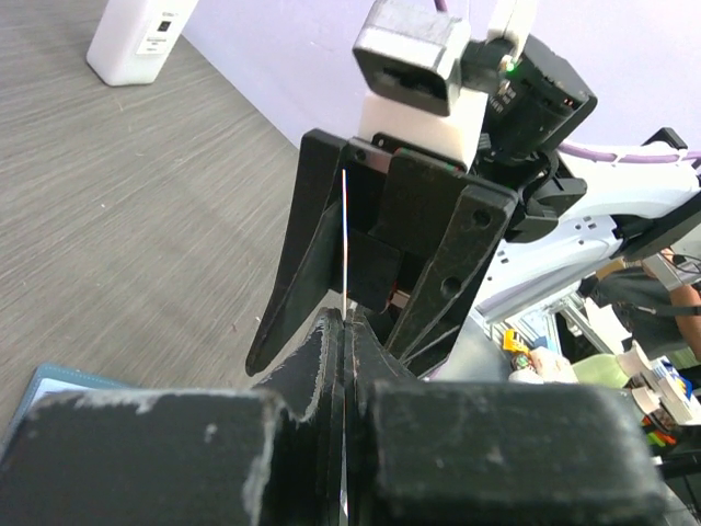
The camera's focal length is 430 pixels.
> So how far away from us is the surface at (206,301) in this picture (m)?
~0.442 m
> Depth of the surface at (31,385) minus depth of the surface at (464,91) (m)?
~0.119 m
> How far from the camera would you say the surface at (213,182) is (m)?
~0.545 m
